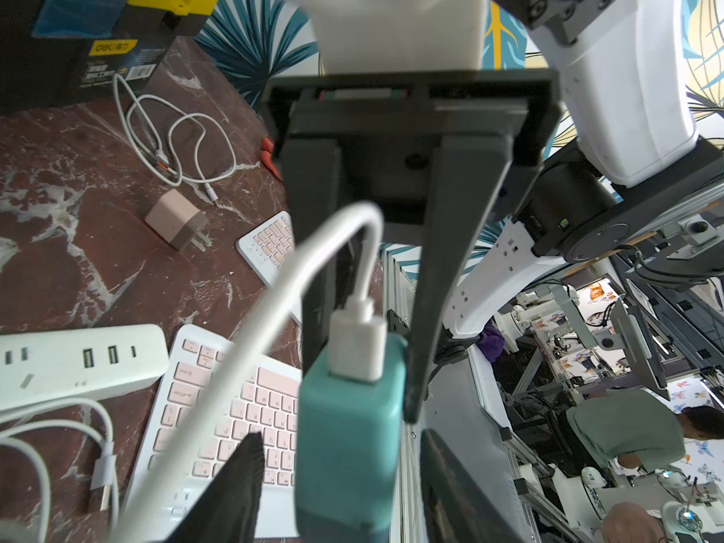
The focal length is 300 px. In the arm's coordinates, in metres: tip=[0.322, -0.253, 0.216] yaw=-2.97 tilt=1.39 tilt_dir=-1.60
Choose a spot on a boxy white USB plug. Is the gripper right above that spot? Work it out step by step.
Boxy white USB plug: pixel (355, 348)
Where the gripper would land: (101, 534)
Gap right in the picture ~ -0.025 m, after correcting for the viewing angle (in raw pixels, the point is right of the landing spot)
Gap up in the picture ~ 0.006 m
Picture right, in the arm's axes = (cos(yaw), sin(yaw)) = (cos(-2.97), sin(-2.97)) = (-0.985, -0.171)
Picture up, in the arm's axes = (-sin(yaw), cos(yaw)) = (0.171, -0.985)
Move = gap right * picture right + gap up * picture up = -0.025 * (-0.985, -0.171) + 0.006 * (0.171, -0.985) = (0.026, -0.002) m
Goal = tip + move = (0.322, -0.253) + (0.026, -0.002) = (0.348, -0.255) m
Distance to move = sqrt(0.026**2 + (-0.002)**2) = 0.026 m
Lined up (within 0.02 m)? 0.026 >= 0.02, so no
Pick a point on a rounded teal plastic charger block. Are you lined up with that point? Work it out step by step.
Rounded teal plastic charger block: pixel (348, 446)
Where the gripper would land: (101, 534)
Gap right in the picture ~ -0.016 m, after correcting for the viewing angle (in raw pixels, the point is right of the landing spot)
Gap up in the picture ~ -0.008 m, after correcting for the viewing angle (in raw pixels, the point is above the landing spot)
Picture right, in the arm's axes = (cos(yaw), sin(yaw)) = (cos(-2.97), sin(-2.97)) = (-0.985, -0.171)
Picture up, in the arm's axes = (-sin(yaw), cos(yaw)) = (0.171, -0.985)
Move = gap right * picture right + gap up * picture up = -0.016 * (-0.985, -0.171) + (-0.008) * (0.171, -0.985) = (0.014, 0.011) m
Goal = tip + move = (0.322, -0.253) + (0.014, 0.011) = (0.336, -0.242) m
Distance to move = sqrt(0.014**2 + 0.011**2) = 0.018 m
Lined up (within 0.02 m)? 0.018 < 0.02, so yes
